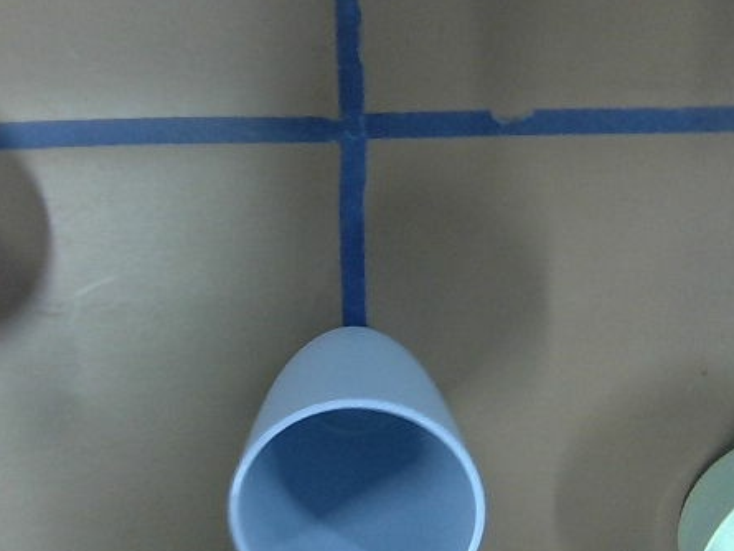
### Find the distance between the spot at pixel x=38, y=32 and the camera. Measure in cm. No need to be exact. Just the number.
29

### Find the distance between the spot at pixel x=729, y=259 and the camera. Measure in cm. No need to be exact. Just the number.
32

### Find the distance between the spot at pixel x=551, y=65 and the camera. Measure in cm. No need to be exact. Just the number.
30

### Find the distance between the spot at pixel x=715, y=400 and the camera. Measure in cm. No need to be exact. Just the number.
34

